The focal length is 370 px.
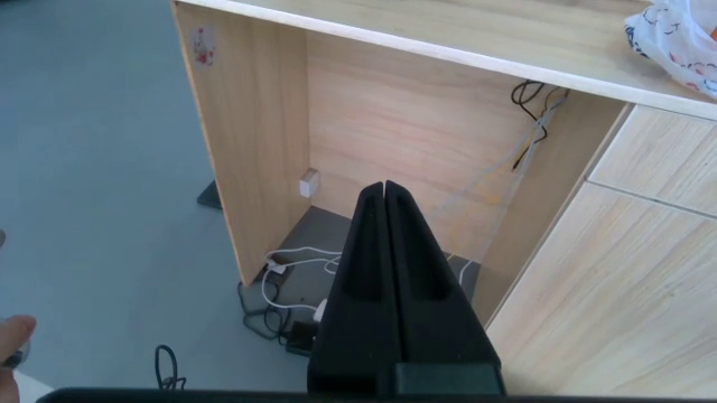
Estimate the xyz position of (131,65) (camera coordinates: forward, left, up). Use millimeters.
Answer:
(2292, 1424, 888)

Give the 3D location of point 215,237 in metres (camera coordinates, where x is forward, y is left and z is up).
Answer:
(1.466, 0.579, -0.107)

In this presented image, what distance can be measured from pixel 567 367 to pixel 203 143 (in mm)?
1711

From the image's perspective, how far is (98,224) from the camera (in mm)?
1492

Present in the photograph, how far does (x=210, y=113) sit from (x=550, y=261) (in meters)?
0.787

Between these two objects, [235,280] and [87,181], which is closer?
[235,280]

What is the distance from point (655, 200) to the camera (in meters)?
0.567

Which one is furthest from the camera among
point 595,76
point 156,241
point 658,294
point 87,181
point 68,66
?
point 68,66

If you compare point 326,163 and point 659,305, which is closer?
point 659,305

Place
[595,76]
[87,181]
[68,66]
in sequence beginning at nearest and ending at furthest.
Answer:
[595,76], [87,181], [68,66]

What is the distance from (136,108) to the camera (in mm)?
2009

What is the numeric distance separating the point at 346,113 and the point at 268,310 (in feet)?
2.323

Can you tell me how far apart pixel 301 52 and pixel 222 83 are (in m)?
0.344

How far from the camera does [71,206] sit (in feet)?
5.093

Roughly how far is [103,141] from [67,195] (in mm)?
363

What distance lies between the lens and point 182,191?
161.8 centimetres

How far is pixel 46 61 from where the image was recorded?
2.317 meters

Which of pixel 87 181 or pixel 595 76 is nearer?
pixel 595 76

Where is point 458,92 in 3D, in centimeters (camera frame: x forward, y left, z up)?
(105.5, -26.4, 33.0)

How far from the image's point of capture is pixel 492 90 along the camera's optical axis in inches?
40.03

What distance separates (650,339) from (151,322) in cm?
134.5

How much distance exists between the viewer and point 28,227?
4.822 feet

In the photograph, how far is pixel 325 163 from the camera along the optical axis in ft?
4.650
